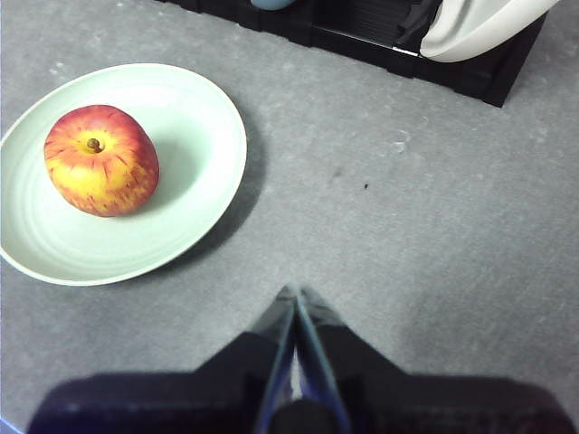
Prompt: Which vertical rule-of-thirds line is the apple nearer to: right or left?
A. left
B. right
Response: A.

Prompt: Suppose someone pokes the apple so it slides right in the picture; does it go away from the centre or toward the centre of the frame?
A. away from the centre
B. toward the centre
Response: B.

